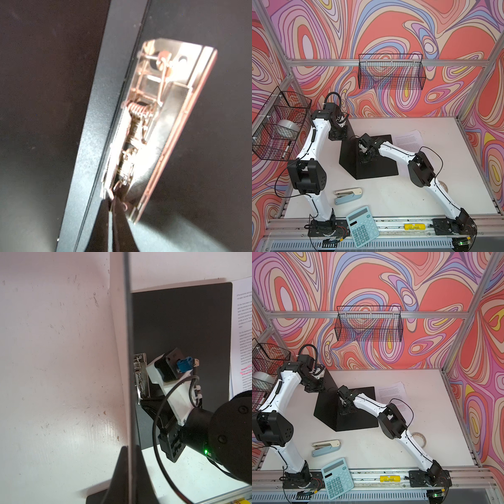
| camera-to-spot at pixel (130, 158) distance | 3.7 inches. |
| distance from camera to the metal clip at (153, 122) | 3.3 inches. |
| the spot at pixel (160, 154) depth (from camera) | 3.4 inches. |
